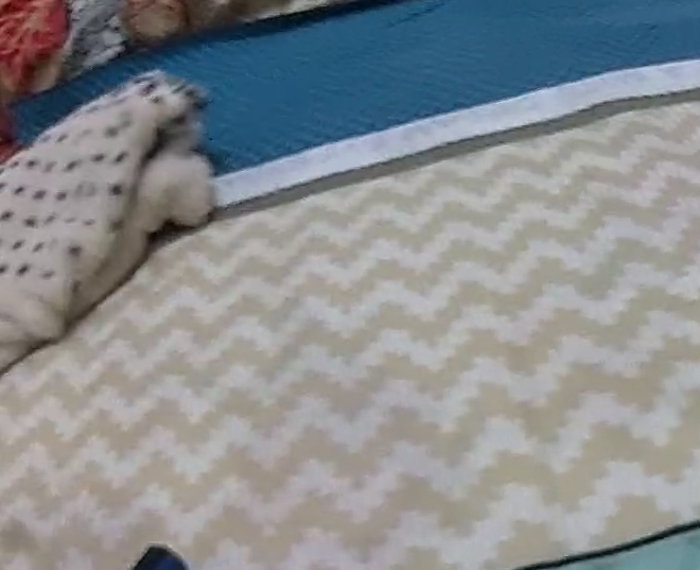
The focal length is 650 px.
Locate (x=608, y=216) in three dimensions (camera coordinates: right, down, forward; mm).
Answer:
(136, -40, 331)

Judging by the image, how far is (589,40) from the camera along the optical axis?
1.598ft

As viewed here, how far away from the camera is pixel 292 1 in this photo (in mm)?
666

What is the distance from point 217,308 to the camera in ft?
1.241

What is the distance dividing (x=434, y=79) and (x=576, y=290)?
269mm

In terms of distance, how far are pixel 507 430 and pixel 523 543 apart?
0.170 feet

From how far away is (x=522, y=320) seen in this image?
29.9cm

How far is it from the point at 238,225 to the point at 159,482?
193mm

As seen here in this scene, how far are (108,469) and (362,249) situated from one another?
18.5cm

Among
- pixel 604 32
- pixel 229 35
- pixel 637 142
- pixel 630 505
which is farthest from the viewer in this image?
pixel 229 35

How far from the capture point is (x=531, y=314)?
30.0cm

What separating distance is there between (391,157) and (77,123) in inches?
9.29

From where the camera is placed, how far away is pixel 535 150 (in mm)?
397

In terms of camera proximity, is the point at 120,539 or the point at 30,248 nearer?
the point at 120,539

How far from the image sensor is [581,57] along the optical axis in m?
0.470

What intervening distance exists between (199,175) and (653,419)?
33.6 centimetres

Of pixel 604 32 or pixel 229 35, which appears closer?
pixel 604 32

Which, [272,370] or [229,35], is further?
[229,35]

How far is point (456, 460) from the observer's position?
25.6 cm

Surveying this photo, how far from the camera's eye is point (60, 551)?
0.286 metres

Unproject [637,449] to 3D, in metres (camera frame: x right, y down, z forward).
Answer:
(0.111, 0.062, 0.230)

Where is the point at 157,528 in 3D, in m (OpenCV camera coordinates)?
(-0.092, 0.108, 0.280)

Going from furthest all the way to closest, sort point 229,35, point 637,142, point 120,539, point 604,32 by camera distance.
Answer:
point 229,35, point 604,32, point 637,142, point 120,539
